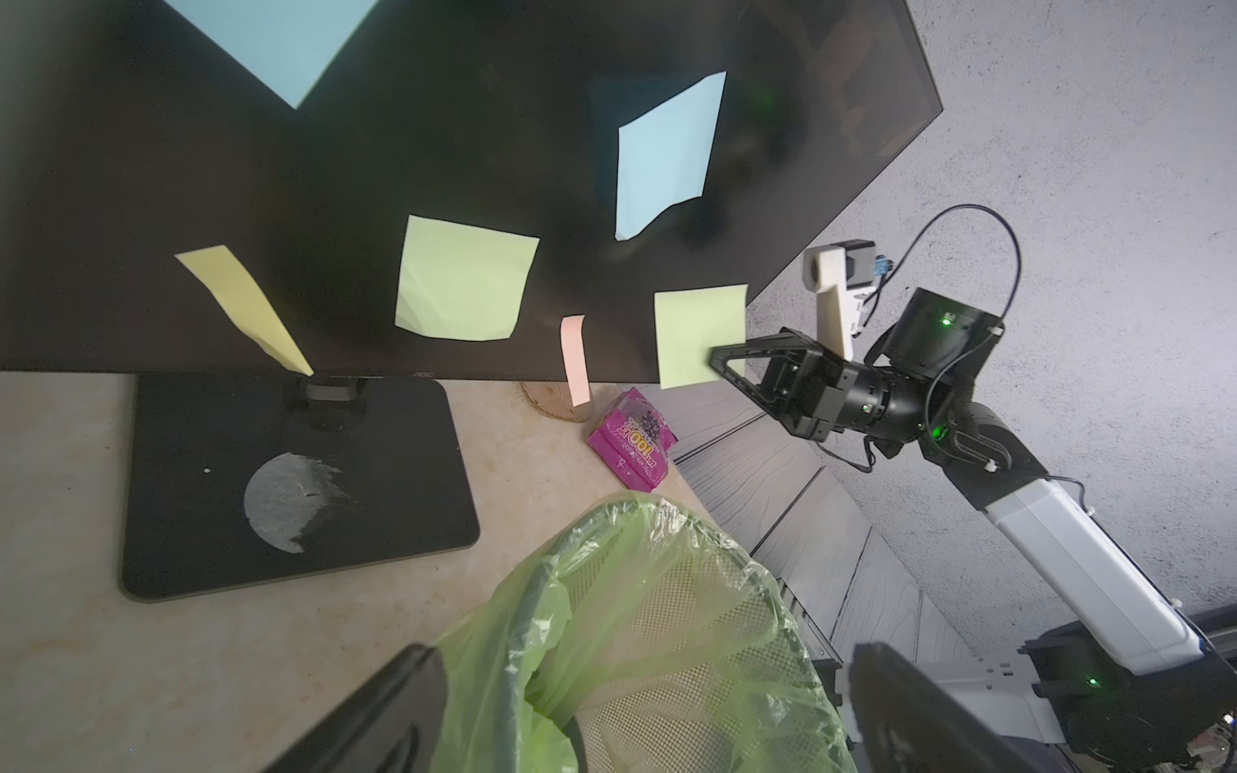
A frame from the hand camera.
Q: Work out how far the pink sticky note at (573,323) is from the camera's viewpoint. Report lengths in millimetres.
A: 362 millimetres
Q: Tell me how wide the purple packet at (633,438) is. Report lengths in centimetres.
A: 14 centimetres
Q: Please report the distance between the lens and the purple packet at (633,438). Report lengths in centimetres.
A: 66 centimetres
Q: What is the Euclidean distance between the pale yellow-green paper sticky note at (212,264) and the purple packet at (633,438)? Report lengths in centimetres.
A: 52 centimetres
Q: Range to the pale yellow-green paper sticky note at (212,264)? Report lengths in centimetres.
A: 20 centimetres
